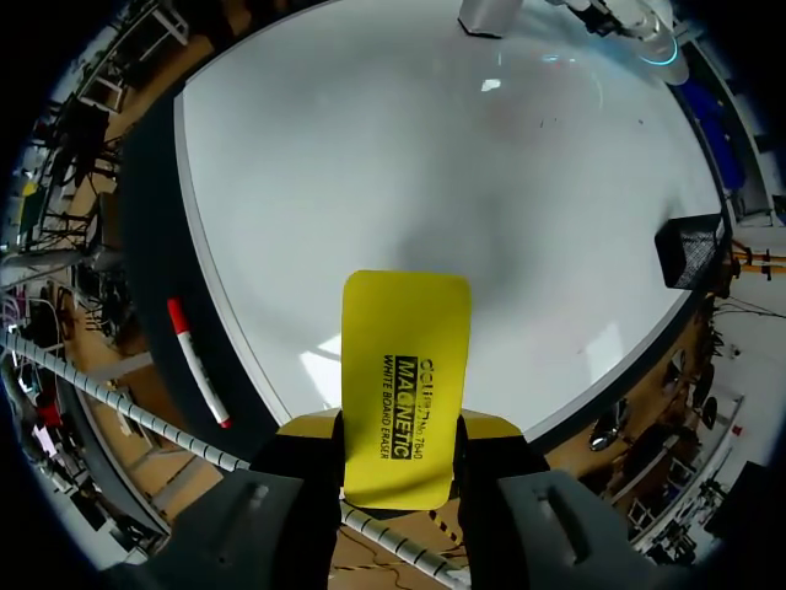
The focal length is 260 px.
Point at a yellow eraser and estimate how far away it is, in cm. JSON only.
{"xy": [405, 320], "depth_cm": 8.9}
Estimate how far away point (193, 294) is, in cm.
19.4
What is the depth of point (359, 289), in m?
0.091
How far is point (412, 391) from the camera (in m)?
0.087
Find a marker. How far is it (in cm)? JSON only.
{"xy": [219, 408], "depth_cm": 19.9}
